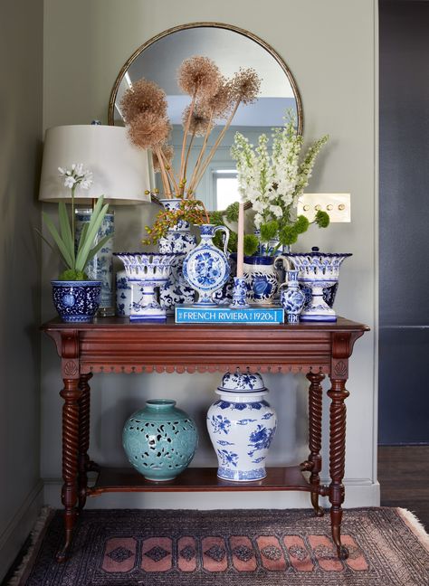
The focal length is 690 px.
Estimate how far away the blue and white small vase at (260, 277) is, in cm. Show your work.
Edges: (261, 256), (261, 304)
Physical span ≈ 17.2 cm
Apparent span = 304 − 256 = 48 px
Depth = focal length × physical span ÷ apparent span = 690 × 17.2 ÷ 48 = 247.2 cm
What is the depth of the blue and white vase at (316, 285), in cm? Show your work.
Edges: (317, 247), (317, 321)
Physical span ≈ 25.9 cm
Apparent span = 321 − 247 = 74 px
Depth = focal length × physical span ÷ apparent span = 690 × 25.9 ÷ 74 = 241.5 cm
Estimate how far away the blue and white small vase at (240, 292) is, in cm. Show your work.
Edges: (242, 277), (238, 308)
Physical span ≈ 10.7 cm
Apparent span = √((242 − 238)² + (308 − 277)²) = 31 px
Depth = focal length × physical span ÷ apparent span = 690 × 10.7 ÷ 31 = 238.2 cm
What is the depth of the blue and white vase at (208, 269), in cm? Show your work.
Edges: (205, 224), (205, 304)
Physical span ≈ 27.7 cm
Apparent span = 304 − 224 = 80 px
Depth = focal length × physical span ÷ apparent span = 690 × 27.7 ÷ 80 = 238.9 cm
